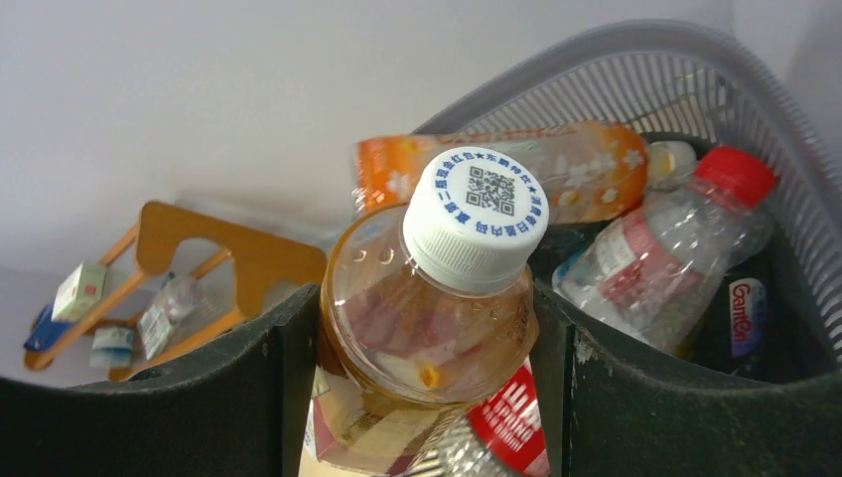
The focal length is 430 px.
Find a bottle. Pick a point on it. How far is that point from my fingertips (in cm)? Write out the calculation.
Where the fingertips would meet: pixel (424, 290), depth ≈ 15.0 cm
Bottle: pixel (428, 335), depth ≈ 10.8 cm
Ahead = object depth - fingertip depth = 10.8 - 15.0 = -4.2 cm
Right of the fingertips ≈ 0.1 cm
Down from the fingertips ≈ 0.7 cm
Total distance = sqrt(ahead^2 + right^2 + down^2) = sqrt((-4.2)^2 + 0.1^2 + 0.7^2) = 4.3 cm
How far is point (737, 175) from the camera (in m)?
0.194
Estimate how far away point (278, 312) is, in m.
0.113
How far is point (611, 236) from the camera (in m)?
0.258
